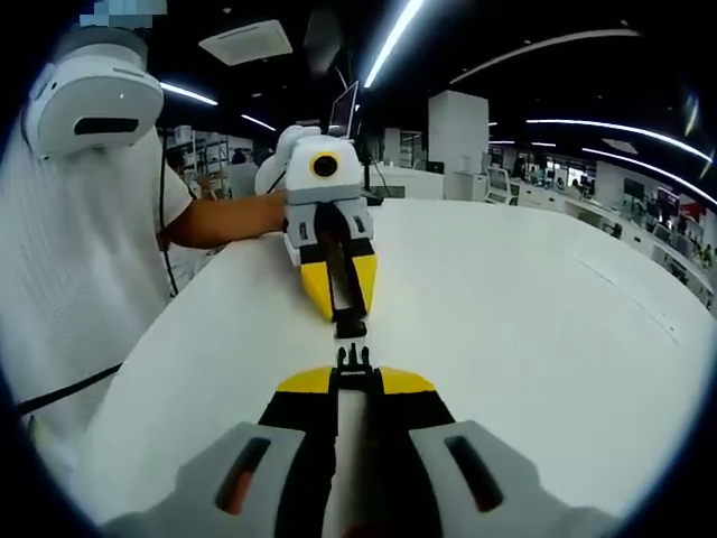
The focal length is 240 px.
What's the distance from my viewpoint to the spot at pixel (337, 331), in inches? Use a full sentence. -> The spot at pixel (337, 331) lies at roughly 6.5 in from the camera.
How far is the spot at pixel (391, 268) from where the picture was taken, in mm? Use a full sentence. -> Seen from the camera, the spot at pixel (391, 268) lies at a depth of 268 mm.
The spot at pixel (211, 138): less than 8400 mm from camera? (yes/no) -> Yes.
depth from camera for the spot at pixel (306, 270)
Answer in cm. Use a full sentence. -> The distance from the camera to the spot at pixel (306, 270) is 19.1 cm.
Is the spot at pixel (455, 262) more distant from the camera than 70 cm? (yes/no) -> No.
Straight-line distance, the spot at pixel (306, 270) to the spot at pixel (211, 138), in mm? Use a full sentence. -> The spot at pixel (306, 270) and the spot at pixel (211, 138) sit about 6211 mm from each other.
